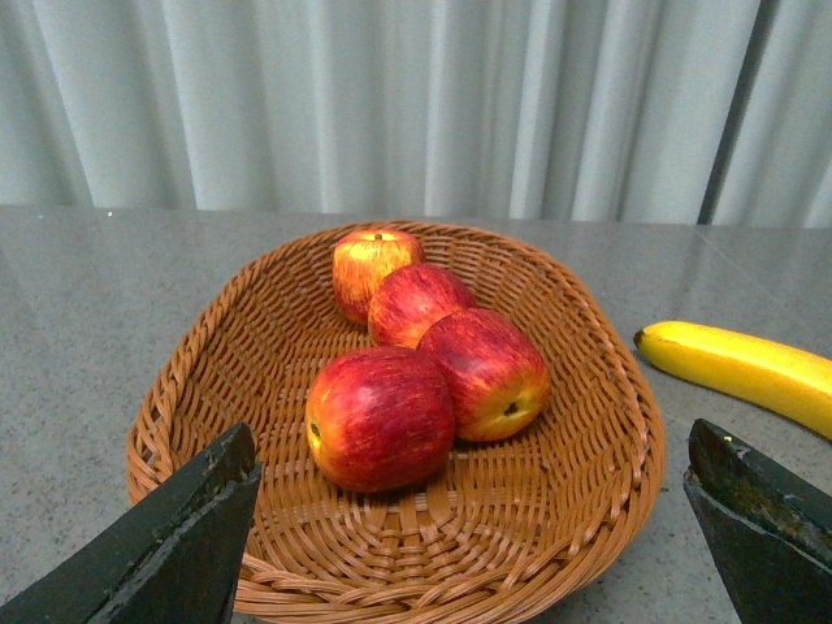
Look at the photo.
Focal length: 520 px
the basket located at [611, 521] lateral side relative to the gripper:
right
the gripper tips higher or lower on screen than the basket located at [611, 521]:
higher
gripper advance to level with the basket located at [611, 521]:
1.7 in
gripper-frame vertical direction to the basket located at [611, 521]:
down
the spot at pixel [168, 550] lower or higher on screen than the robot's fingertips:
lower
